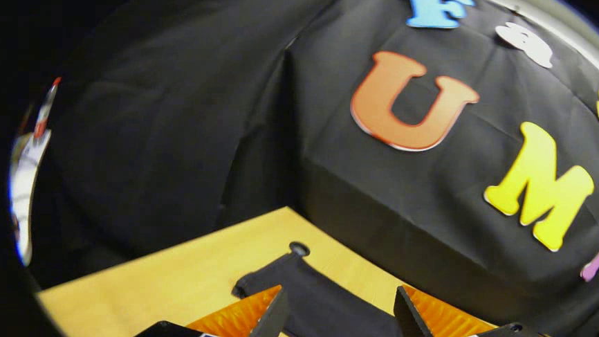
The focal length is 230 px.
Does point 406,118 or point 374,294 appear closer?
point 374,294

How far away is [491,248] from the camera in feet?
1.218

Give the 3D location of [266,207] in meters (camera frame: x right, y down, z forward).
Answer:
(-0.115, 0.146, 0.745)

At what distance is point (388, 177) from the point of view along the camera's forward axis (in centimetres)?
51.8

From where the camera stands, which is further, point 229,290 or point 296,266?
point 296,266

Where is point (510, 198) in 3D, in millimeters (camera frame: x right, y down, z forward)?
(517, 62, 359)

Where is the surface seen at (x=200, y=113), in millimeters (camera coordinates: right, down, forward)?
(-293, -188, 591)

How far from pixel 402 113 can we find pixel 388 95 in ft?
0.239

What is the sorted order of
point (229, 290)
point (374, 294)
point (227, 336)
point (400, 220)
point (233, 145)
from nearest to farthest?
point (227, 336), point (229, 290), point (374, 294), point (400, 220), point (233, 145)

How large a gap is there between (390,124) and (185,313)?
23.94 inches

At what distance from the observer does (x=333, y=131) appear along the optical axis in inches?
23.23

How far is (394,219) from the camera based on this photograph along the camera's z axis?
50.5 cm

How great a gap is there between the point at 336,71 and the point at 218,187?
0.547m

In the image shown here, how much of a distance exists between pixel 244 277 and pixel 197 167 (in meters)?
0.448

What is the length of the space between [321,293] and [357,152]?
393 mm

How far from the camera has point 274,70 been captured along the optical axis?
2.113 ft

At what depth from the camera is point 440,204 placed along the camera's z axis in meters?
0.452

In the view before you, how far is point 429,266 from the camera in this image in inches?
18.23

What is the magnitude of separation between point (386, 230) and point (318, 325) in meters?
0.339

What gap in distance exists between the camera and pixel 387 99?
0.533 m

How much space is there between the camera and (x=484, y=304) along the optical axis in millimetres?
367

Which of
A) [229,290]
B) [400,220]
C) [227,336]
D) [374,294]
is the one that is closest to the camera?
[227,336]
